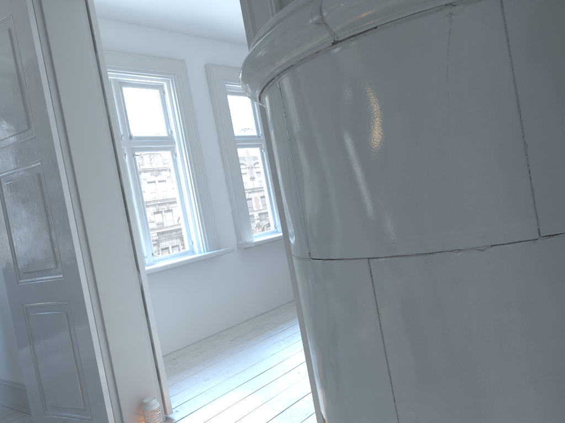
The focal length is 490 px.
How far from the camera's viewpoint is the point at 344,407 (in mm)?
820

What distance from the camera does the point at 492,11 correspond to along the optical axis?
0.62 metres

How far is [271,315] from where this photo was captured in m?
4.82

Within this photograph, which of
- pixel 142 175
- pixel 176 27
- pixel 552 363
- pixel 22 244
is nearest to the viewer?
pixel 552 363

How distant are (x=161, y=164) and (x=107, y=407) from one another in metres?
2.40

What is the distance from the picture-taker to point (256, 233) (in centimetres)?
517

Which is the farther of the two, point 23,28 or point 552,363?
point 23,28

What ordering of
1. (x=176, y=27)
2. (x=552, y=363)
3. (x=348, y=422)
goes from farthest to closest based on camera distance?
(x=176, y=27), (x=348, y=422), (x=552, y=363)

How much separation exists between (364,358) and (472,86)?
423 millimetres

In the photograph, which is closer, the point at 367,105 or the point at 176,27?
the point at 367,105

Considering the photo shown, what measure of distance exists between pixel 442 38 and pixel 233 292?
13.9 ft

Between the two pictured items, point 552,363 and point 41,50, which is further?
point 41,50

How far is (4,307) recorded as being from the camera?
3307 mm

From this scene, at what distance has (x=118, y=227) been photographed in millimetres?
2591

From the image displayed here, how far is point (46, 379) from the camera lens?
8.68 ft

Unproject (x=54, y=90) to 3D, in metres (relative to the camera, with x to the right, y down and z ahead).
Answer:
(-1.13, -0.65, 2.43)

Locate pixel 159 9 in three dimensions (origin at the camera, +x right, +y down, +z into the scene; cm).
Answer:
(-101, -173, 402)

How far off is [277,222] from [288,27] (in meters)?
4.67

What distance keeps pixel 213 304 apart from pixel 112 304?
2.04m

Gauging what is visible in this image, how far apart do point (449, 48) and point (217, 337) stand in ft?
13.1

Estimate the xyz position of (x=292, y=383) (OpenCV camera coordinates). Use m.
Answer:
(0.06, 0.97, 2.90)

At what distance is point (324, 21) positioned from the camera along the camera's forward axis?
2.19ft

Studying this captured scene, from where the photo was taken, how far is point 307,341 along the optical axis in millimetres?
1587
